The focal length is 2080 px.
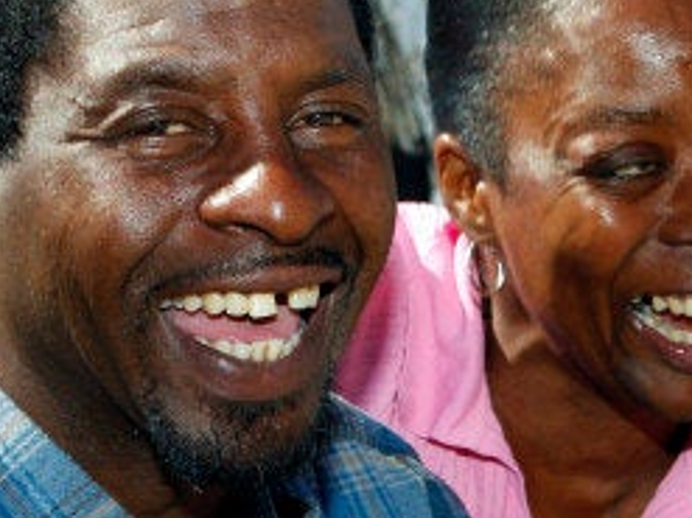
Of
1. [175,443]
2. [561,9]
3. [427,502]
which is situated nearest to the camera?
[175,443]

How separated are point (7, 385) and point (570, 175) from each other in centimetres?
92

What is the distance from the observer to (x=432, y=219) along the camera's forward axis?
326 cm

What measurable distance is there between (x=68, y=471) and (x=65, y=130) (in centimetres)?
30

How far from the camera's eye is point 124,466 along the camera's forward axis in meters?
1.90

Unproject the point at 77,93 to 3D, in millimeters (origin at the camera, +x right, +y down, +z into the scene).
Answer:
(-231, -142, 1799)

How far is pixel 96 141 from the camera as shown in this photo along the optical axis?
179 cm

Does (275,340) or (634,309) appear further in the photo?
(634,309)

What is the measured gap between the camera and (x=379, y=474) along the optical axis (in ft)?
7.22

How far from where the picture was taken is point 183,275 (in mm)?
1785

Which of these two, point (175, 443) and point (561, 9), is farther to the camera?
point (561, 9)

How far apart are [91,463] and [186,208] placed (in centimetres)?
27

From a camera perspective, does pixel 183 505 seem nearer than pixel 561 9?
Yes

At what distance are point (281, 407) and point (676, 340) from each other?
90cm

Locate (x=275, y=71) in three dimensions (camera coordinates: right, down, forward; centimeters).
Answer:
(-6, -16, 180)

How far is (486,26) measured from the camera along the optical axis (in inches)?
108

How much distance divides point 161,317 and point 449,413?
112 centimetres

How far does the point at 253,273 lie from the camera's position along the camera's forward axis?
5.88 feet

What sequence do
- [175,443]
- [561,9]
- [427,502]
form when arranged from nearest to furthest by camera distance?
1. [175,443]
2. [427,502]
3. [561,9]

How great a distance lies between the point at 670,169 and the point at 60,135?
0.98m

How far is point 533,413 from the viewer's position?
2.94 meters

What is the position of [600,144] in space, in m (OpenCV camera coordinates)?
(0.31, -0.14, 2.55)

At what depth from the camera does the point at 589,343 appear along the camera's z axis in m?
2.70
